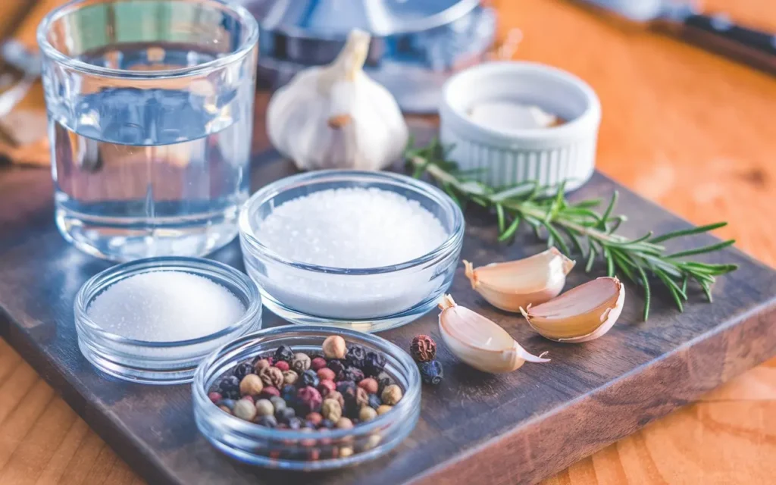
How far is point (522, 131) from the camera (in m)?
0.711
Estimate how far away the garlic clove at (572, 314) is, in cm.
61.1
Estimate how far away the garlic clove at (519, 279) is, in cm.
62.8
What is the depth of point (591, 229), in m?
0.670
